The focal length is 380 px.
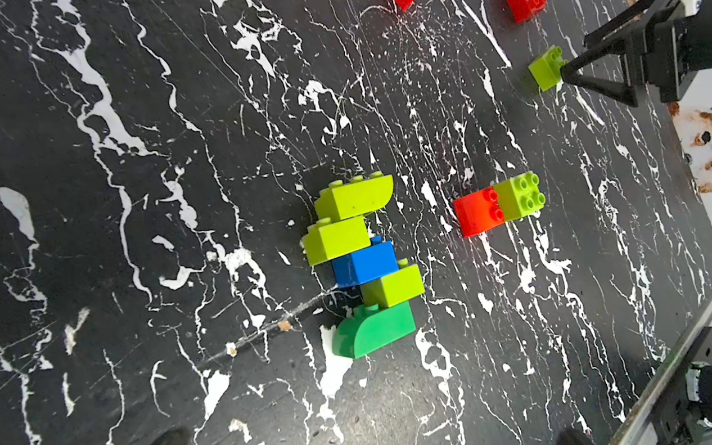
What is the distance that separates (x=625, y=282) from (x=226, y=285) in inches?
16.91

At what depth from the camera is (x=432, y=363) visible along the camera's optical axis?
276mm

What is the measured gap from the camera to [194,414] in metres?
0.20

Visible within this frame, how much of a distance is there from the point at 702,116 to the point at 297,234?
2.294 ft

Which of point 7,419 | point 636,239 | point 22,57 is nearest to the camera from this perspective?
point 7,419

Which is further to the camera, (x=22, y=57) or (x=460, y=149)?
(x=460, y=149)

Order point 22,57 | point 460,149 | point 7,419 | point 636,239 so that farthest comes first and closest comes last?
1. point 636,239
2. point 460,149
3. point 22,57
4. point 7,419

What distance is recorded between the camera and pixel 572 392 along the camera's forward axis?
34.0cm

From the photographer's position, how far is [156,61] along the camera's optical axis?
231 mm

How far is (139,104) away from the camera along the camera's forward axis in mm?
222

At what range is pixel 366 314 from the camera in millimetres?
230

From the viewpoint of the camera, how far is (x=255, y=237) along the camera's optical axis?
0.24 meters

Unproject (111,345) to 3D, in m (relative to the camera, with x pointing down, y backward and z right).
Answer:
(0.058, -0.193, -0.122)

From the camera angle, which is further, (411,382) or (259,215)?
(411,382)

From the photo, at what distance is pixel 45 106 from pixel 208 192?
0.09 metres

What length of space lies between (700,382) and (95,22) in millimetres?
642

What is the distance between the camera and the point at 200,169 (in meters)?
0.23

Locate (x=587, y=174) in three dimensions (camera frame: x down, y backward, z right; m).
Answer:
(-0.050, -0.419, 0.264)

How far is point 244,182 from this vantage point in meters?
0.24

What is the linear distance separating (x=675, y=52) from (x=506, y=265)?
202mm

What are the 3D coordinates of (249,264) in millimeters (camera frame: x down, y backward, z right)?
(24, -231, -64)

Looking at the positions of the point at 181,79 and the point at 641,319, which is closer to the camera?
the point at 181,79

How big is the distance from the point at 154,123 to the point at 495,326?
0.931ft
